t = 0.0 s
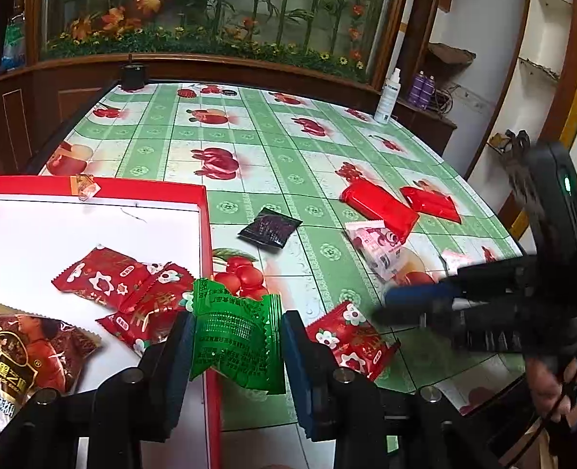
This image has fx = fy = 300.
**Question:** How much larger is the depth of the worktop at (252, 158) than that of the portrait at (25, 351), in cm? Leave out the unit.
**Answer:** 32.0

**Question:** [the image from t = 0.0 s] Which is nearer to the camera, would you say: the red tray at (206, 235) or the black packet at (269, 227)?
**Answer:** red tray

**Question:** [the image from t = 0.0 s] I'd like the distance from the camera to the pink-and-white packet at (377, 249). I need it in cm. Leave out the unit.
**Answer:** 29.8

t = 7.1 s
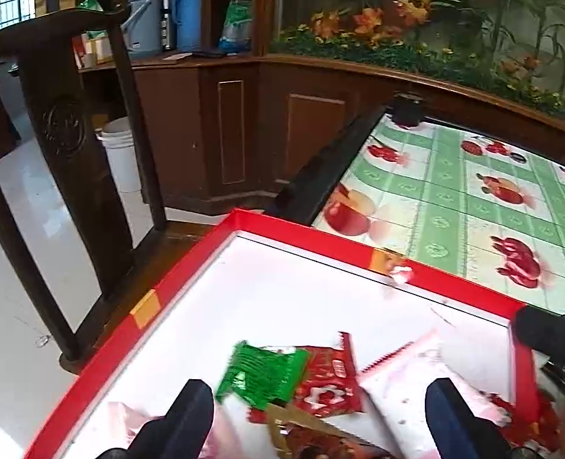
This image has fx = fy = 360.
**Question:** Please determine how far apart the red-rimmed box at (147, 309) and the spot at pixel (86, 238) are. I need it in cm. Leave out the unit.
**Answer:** 39.6

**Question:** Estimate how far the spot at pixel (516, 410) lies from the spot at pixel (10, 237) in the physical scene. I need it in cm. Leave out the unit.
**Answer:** 56.1

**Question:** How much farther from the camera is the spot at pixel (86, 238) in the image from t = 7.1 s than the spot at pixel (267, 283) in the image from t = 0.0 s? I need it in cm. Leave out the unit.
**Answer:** 29.9

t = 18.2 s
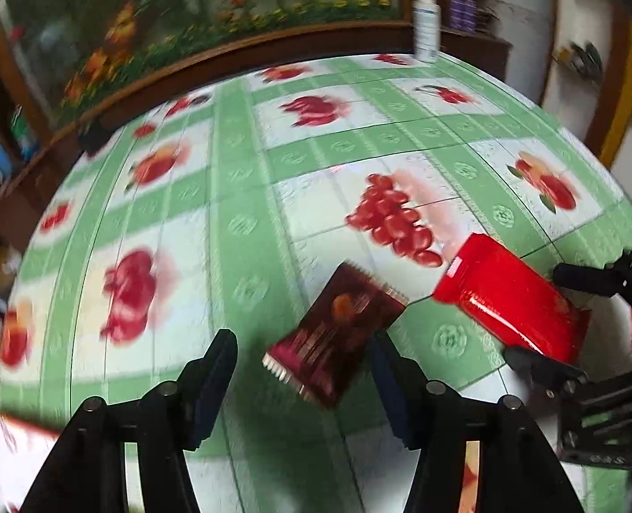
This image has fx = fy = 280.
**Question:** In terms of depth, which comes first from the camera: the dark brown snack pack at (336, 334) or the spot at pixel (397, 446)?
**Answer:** spot at pixel (397, 446)

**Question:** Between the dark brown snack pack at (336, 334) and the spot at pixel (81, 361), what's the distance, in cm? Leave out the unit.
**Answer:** 20.0

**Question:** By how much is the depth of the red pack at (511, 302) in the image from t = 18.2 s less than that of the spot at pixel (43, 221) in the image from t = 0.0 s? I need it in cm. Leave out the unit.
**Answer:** 7.5

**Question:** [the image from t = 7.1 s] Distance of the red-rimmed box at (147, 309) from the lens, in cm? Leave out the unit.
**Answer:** 23.1

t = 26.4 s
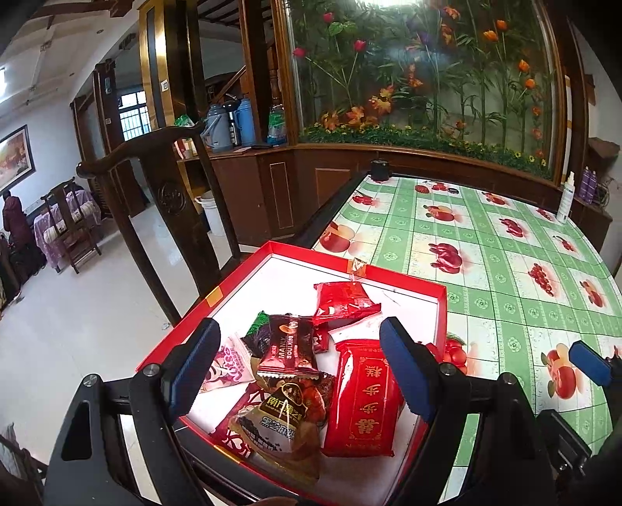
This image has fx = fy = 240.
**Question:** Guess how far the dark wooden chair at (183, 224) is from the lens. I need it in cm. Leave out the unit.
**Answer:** 60.4

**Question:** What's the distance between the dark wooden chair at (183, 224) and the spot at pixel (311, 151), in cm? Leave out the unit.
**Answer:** 105.5

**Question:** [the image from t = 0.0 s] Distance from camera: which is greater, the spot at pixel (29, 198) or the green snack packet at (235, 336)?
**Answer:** spot at pixel (29, 198)

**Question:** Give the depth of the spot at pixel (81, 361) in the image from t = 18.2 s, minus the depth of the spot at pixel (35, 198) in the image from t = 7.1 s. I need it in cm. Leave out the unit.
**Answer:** -185.7

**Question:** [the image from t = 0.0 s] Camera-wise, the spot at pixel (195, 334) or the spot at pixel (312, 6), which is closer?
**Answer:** spot at pixel (195, 334)

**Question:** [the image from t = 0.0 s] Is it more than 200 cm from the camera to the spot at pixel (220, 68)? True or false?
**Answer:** False

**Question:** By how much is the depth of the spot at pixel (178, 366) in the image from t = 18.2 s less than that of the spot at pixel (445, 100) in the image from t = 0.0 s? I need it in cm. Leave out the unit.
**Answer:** 145.0

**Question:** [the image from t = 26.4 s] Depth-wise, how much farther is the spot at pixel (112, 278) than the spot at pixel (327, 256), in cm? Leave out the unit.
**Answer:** 138.1

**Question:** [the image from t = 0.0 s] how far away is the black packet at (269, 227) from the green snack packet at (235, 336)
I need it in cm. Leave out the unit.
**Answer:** 17.3

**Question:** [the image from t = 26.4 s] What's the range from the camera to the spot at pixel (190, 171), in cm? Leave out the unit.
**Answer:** 182.3

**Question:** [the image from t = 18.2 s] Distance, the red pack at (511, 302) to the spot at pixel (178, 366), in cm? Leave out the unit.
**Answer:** 20.3

